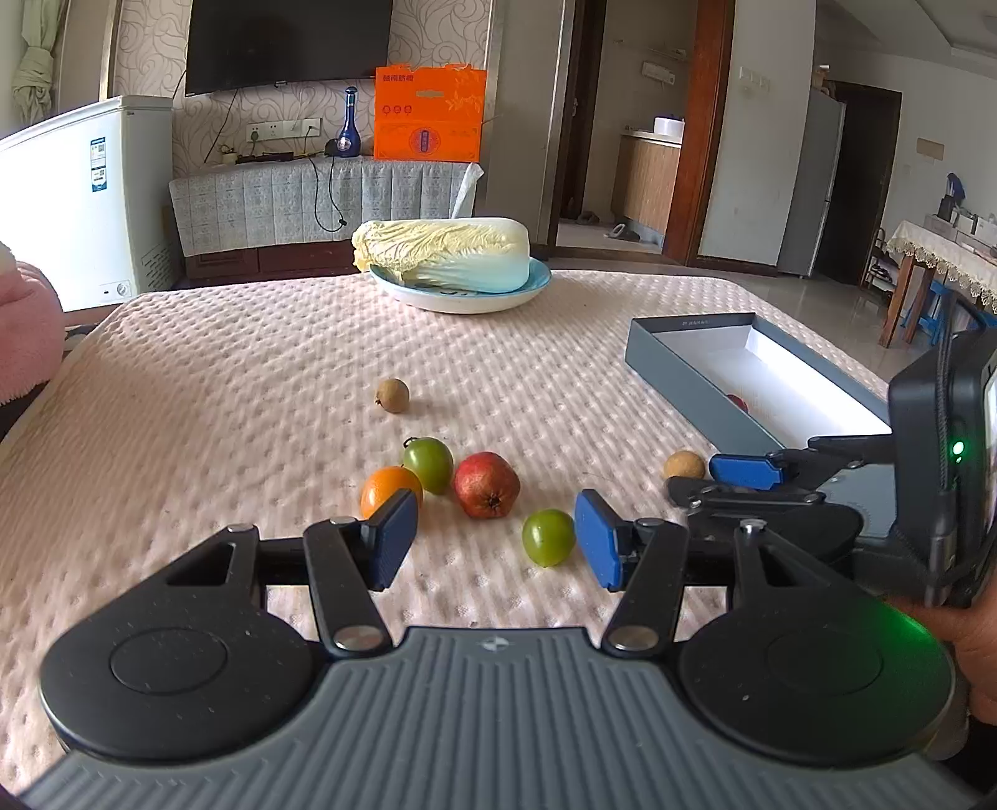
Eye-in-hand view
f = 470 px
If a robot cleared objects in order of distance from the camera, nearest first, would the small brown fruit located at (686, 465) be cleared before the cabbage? yes
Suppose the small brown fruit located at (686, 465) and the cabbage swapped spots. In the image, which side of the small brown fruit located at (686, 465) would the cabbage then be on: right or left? right
